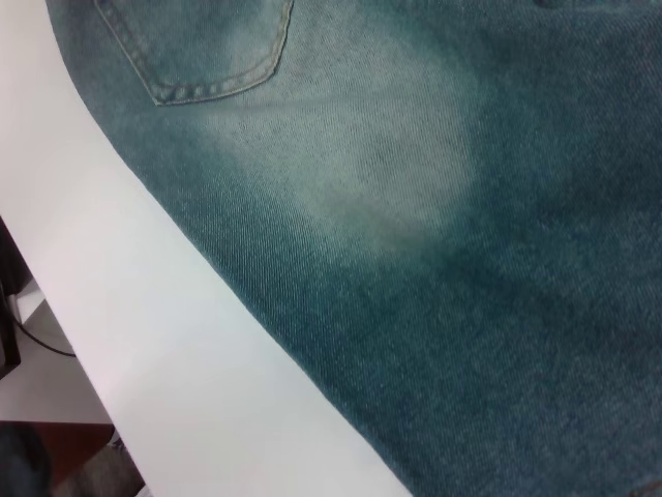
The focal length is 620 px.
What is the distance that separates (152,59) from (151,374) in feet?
0.536

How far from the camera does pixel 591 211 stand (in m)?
0.207

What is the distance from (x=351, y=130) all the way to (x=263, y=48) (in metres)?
0.071

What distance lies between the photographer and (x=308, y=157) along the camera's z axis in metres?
0.264

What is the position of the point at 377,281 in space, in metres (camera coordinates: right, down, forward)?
(0.015, 0.012, 0.235)

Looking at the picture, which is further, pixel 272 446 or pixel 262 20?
pixel 262 20

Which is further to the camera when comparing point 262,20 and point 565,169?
point 262,20

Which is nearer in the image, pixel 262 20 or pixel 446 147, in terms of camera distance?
pixel 446 147

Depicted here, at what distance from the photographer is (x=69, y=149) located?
34.1 centimetres

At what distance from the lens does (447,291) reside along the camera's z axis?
0.734 ft

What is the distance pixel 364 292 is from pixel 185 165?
0.116m

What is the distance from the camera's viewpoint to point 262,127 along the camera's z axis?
0.283 m

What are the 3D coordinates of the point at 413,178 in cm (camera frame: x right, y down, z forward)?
(2.9, -2.7, 23.8)

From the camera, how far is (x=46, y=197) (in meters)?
0.341

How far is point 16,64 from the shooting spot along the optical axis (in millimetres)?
385

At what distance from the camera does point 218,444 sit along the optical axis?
0.251 m

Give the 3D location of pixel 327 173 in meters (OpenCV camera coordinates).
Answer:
(-0.004, -0.032, 0.258)

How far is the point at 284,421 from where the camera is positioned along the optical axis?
0.789 feet

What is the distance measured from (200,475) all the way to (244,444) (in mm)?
24

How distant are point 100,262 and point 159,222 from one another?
39 millimetres

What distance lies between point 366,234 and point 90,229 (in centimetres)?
15.5
